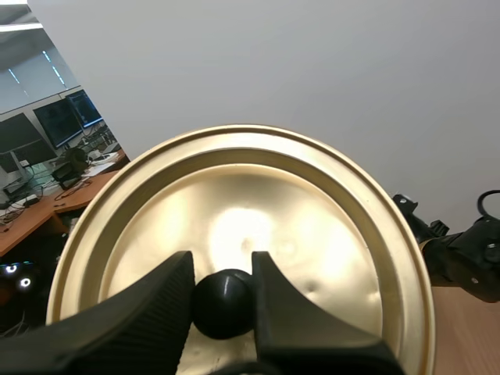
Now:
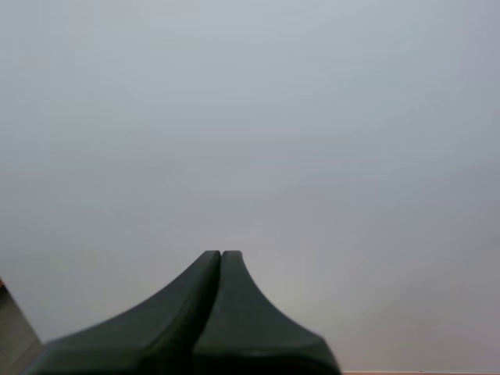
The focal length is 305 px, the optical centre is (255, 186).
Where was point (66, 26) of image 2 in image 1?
[206, 70]
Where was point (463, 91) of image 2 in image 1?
[475, 66]
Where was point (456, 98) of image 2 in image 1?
[470, 72]
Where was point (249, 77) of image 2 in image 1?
[323, 82]
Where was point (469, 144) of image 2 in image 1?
[484, 101]
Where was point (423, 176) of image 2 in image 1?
[451, 128]
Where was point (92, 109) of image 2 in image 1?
[224, 117]
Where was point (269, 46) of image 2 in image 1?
[335, 61]
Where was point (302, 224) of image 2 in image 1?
[368, 170]
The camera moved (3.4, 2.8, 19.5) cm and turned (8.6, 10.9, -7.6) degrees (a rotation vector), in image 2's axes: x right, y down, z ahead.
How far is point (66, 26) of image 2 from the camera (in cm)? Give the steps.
Match in image 1: (206, 70)
Lens distortion: small
Without the rotation = (206, 70) rotated by (-8.6, -10.9, 7.6) degrees = (161, 107)
Shift in x = 161 - 66 = 95 px
Pixels from centre = 161 - 255 = -94 px
Depth = (focal length × move right - pixels from centre × move ahead) / shift = (305 × 3.4 - (-94) × 19.5) / 95 = (1037 - (-1833)) / 95 = 2870 / 95 = 30.2 cm
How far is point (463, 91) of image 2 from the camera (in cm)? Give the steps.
Match in image 1: (475, 66)
Lens distortion: small
Without the rotation = (475, 66) rotated by (-8.6, -10.9, 7.6) degrees = (399, 148)
Shift in x = 399 - 463 = -64 px
Pixels from centre = 399 - 255 = 144 px
Depth = (focal length × move right - pixels from centre × move ahead) / shift = (305 × 3.4 - 144 × 19.5) / (-64) = (1037 - 2808) / (-64) = -1771 / (-64) = 27.7 cm
